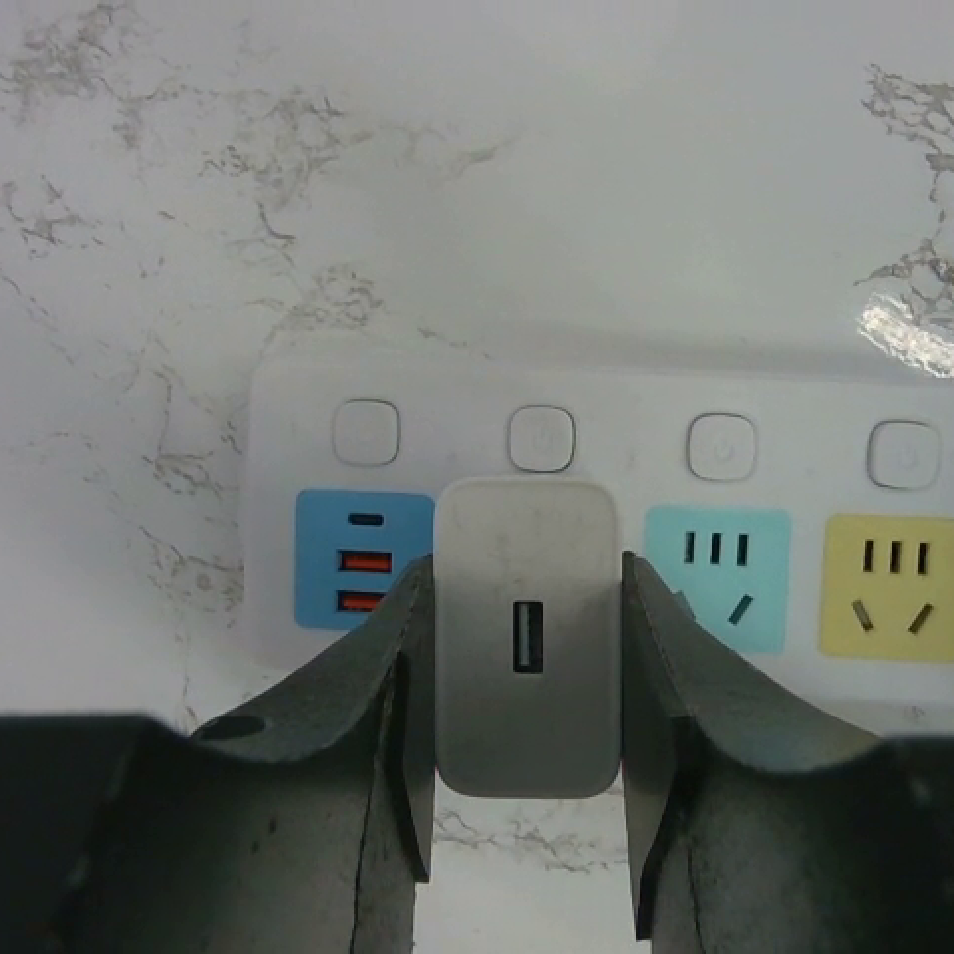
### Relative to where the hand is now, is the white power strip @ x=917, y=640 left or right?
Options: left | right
right

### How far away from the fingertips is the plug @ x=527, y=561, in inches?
0.7 inches

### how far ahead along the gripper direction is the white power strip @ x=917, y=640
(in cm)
0.8 centimeters

